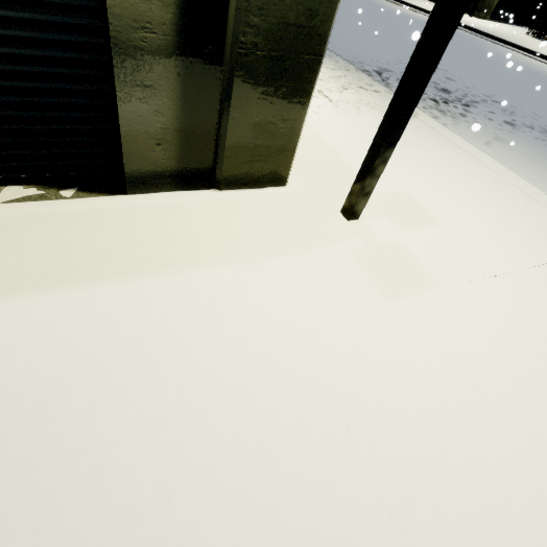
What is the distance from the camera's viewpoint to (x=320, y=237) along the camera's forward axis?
3.80 m

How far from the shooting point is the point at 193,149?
3.66 meters

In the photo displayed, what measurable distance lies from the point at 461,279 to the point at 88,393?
3.78 meters

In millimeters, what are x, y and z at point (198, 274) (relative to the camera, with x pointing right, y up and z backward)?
(-700, 2, -3051)

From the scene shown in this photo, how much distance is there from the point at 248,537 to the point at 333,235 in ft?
9.36

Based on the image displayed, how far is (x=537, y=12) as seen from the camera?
27.2 metres

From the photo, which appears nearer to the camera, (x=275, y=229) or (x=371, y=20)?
(x=275, y=229)

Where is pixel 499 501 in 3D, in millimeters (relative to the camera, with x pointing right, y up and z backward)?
(1464, -1482, -2378)

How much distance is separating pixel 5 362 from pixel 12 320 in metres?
0.34

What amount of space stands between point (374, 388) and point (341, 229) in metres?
1.91

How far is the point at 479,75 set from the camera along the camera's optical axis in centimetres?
1273

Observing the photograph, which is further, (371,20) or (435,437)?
(371,20)

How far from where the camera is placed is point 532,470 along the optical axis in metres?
2.57

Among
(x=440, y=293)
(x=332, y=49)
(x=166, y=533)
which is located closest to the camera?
(x=166, y=533)

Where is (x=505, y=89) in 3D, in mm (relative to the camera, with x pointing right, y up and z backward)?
(8082, 6488, -11985)

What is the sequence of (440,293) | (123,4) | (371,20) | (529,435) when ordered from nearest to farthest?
1. (123,4)
2. (529,435)
3. (440,293)
4. (371,20)

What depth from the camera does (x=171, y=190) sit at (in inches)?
155

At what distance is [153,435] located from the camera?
2.12 meters

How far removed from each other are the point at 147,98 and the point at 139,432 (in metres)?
2.88

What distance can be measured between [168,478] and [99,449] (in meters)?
0.45

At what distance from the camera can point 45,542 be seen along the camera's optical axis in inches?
66.6

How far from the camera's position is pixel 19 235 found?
2.88 metres
